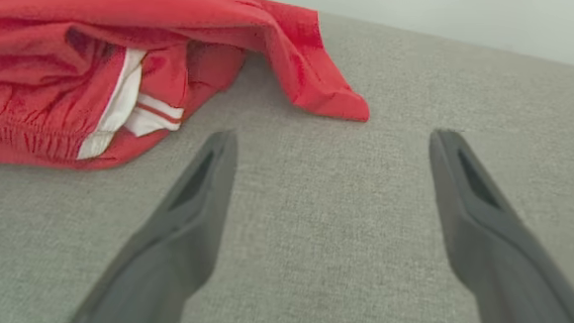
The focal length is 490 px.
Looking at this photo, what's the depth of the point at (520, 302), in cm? About 6.7 centimetres
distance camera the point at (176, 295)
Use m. About 0.079 metres
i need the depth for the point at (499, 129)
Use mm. About 311 millimetres
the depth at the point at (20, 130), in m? About 0.223 metres
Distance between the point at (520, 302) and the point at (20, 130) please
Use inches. About 8.6 inches
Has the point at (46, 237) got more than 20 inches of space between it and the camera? No
